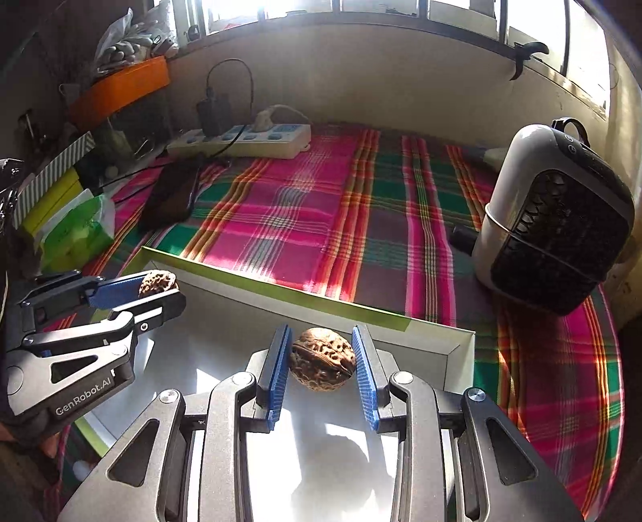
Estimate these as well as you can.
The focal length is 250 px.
deeper of the spot at (142,339) and the spot at (287,455)	spot at (142,339)
the spot at (297,98) distance to camera (cm)	37.4
depth to the spot at (309,403) (cm)	12.6
